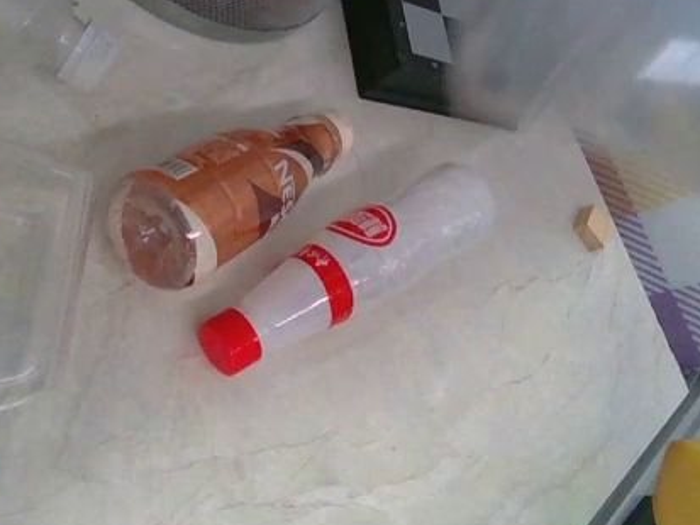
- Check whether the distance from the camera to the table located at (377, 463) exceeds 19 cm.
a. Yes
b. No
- a
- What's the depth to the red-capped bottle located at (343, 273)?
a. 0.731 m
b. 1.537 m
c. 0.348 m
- c
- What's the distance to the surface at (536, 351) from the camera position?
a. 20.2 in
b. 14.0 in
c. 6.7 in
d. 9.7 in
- a
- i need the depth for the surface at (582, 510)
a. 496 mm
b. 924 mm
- a
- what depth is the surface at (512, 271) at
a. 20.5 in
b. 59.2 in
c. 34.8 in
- a
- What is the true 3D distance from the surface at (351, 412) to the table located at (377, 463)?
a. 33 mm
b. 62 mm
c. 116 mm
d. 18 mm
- a
